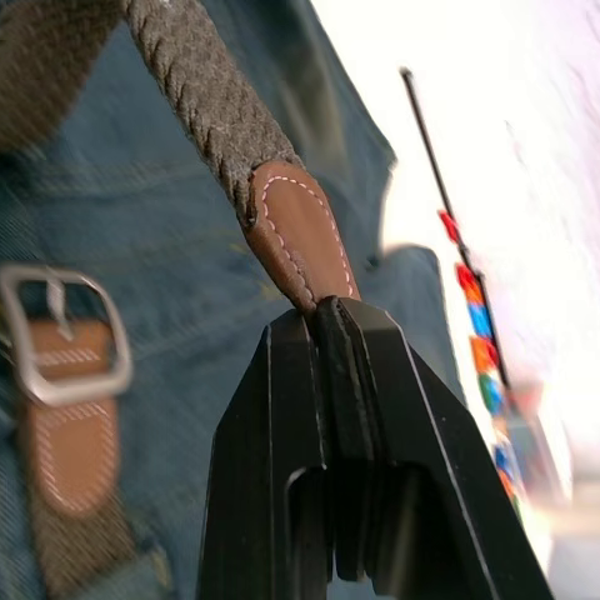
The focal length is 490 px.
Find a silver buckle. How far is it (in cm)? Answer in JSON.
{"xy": [74, 390], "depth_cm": 15.6}
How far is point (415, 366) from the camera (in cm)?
7.0
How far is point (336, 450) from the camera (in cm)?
6.0
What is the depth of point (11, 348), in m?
0.146
